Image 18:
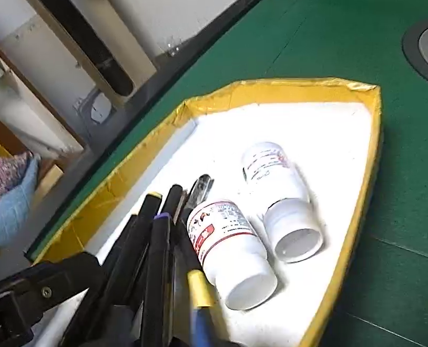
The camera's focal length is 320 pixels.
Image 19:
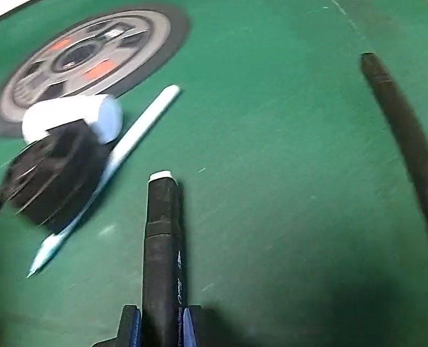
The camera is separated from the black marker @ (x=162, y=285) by 12.2 centimeters.
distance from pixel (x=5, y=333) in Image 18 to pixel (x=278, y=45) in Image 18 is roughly 39.0 centimeters
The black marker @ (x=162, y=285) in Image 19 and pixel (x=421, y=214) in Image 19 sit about 12.4 centimeters from each other.
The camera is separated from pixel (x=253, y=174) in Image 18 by 18.8 centimeters.
